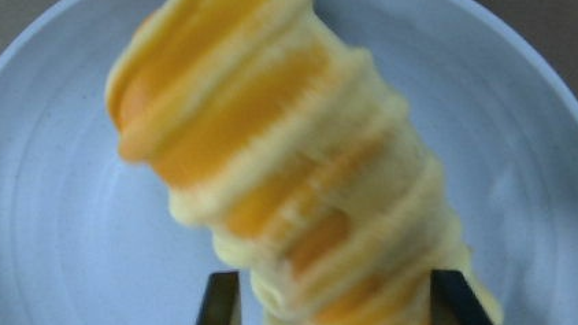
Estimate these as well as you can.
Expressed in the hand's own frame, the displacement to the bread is 1.3 cm to the left, 4.2 cm up and 0.5 cm back.
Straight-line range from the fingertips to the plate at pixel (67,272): 9.5 cm.
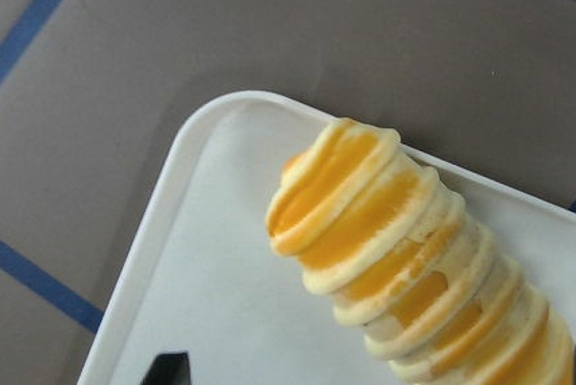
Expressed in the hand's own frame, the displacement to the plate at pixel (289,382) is 3.0 cm to the left, 5.9 cm down and 10.2 cm forward.
